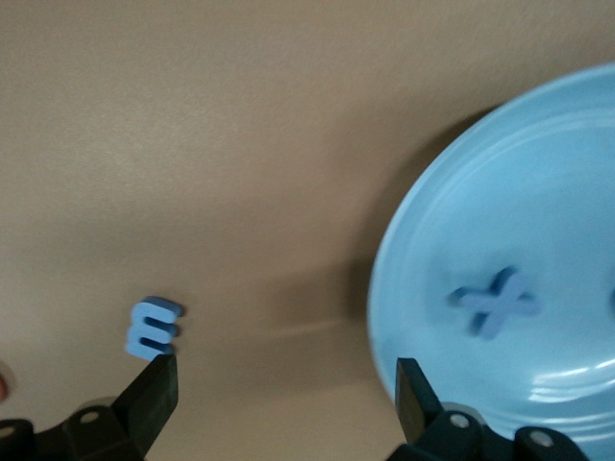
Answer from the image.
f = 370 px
**Question:** The blue plate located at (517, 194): left or right of the hand?
a. left
b. right
**Answer:** b

**Question:** remaining TCP advance to the blue plate? No need to be exact.
**Answer:** 0.01 m

**Question:** Does the hand have to go higher or lower in its camera image to point at the blue plate?
a. up
b. down
**Answer:** a

